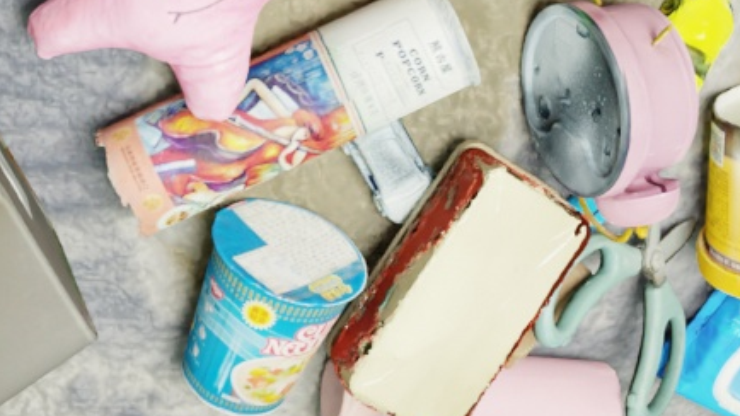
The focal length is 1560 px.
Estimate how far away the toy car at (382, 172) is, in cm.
96.2
